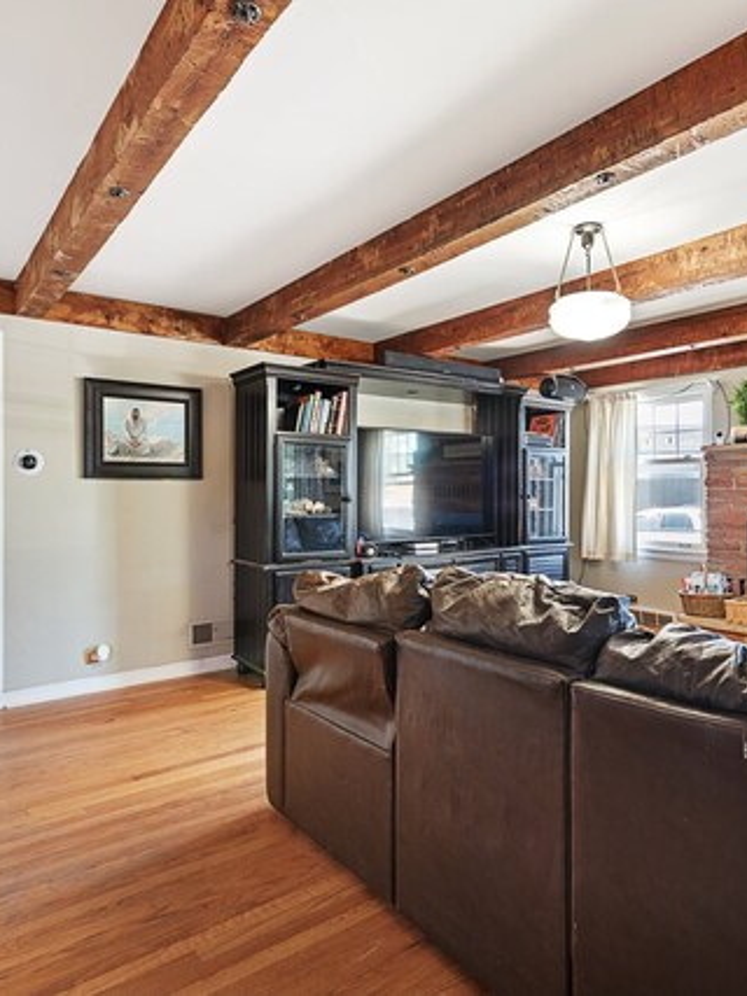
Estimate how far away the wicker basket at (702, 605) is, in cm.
480.1
